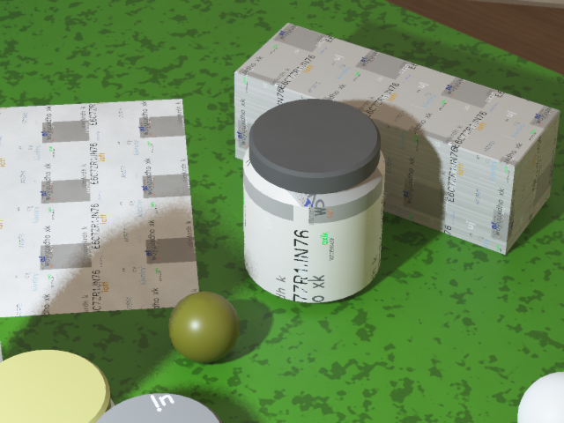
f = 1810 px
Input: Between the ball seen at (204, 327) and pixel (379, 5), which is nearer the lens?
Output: ball seen at (204, 327)
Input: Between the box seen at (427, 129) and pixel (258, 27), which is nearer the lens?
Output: box seen at (427, 129)
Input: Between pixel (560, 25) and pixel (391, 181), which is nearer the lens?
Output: pixel (391, 181)
